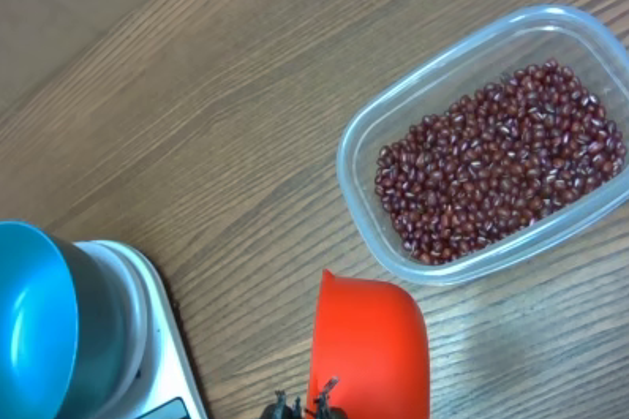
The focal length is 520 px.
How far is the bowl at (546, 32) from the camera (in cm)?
28.4
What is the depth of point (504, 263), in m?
0.261
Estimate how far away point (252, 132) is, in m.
0.421
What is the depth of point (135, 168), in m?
0.467
